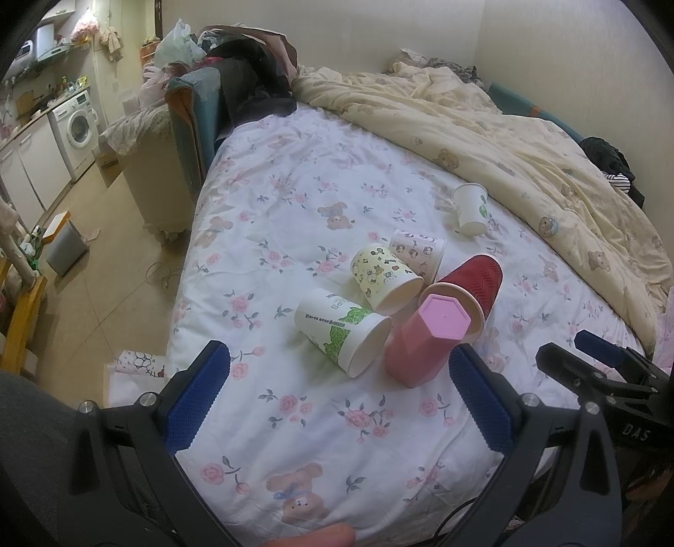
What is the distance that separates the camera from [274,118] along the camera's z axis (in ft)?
2.178

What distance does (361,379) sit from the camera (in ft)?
0.838

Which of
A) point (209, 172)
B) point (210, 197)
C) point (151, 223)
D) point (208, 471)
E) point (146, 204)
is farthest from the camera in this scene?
point (151, 223)

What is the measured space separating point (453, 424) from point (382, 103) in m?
0.798

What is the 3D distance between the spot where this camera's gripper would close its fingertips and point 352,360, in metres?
0.099

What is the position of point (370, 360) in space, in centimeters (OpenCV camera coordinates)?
(3.4, 9.8, 26.7)

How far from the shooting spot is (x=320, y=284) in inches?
13.25

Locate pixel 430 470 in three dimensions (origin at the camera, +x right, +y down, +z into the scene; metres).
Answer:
(0.089, 0.193, 0.182)

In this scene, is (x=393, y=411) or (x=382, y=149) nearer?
(x=393, y=411)

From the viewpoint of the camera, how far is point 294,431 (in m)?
0.205

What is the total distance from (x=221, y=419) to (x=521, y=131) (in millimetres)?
1148

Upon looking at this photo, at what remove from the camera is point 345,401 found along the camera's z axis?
0.237 metres

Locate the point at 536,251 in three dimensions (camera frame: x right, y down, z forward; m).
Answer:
(0.401, -0.038, 0.413)

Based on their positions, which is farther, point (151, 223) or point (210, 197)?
point (151, 223)

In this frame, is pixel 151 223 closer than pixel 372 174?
No

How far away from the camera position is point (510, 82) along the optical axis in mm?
1025

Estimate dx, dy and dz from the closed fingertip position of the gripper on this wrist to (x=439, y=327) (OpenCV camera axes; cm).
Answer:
(8.6, 1.4, 7.4)

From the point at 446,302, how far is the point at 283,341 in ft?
0.569

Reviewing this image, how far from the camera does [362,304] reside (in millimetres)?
318

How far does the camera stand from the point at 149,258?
0.902m

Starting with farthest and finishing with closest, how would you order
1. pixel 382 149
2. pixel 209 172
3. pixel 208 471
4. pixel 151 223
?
pixel 151 223 → pixel 382 149 → pixel 209 172 → pixel 208 471

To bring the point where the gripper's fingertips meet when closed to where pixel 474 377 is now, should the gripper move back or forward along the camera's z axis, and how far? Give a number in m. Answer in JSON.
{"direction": "back", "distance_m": 0.046}

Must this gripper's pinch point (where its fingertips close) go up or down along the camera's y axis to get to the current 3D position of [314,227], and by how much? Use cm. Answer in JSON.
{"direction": "up", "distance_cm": 10.0}

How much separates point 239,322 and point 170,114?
0.471m

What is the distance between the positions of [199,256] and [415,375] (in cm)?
30.7

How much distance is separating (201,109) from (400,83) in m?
1.059

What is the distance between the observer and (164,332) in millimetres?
730
